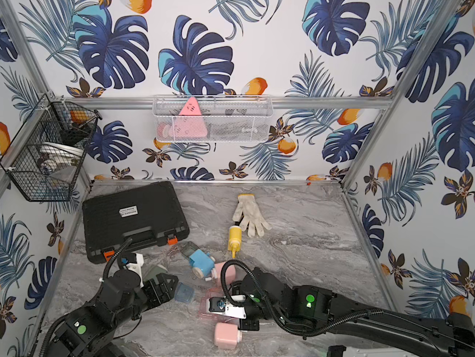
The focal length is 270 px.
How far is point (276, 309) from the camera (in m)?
0.532
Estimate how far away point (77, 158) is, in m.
0.825
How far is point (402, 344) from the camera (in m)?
0.450
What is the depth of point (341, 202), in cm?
118.2
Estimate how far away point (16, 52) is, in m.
0.810
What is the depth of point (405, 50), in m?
0.838
